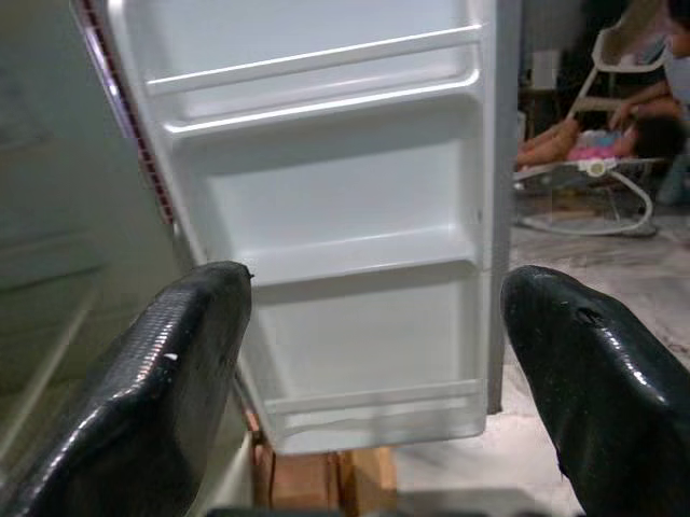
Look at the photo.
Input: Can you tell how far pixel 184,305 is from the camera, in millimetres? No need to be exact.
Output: 72 millimetres
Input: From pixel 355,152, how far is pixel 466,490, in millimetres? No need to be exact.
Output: 733 millimetres
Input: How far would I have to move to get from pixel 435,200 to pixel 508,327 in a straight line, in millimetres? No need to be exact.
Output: 426 millimetres
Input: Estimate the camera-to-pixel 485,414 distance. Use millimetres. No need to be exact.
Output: 640 millimetres
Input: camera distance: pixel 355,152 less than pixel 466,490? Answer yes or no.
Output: Yes
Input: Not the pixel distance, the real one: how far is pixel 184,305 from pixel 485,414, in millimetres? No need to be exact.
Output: 651 millimetres
